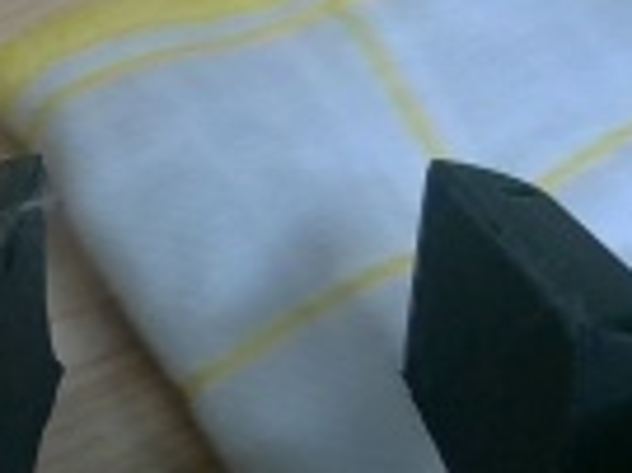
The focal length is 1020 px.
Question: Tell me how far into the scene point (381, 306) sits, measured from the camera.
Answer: 4in

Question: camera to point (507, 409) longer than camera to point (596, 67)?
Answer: No

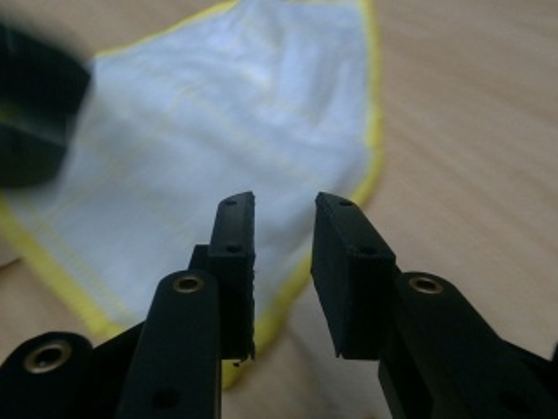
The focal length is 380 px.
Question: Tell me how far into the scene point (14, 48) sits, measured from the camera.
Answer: 4in

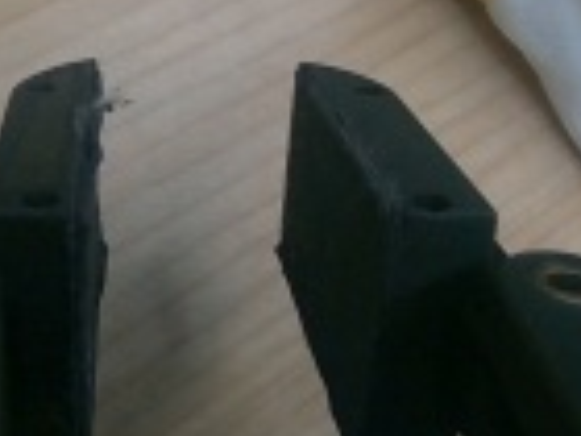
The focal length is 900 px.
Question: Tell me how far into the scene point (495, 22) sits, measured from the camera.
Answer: 6in

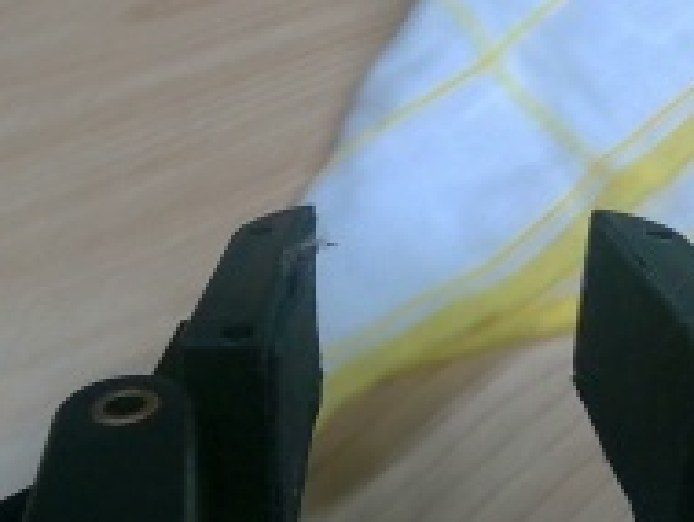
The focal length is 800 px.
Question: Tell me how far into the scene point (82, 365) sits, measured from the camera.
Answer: 6in

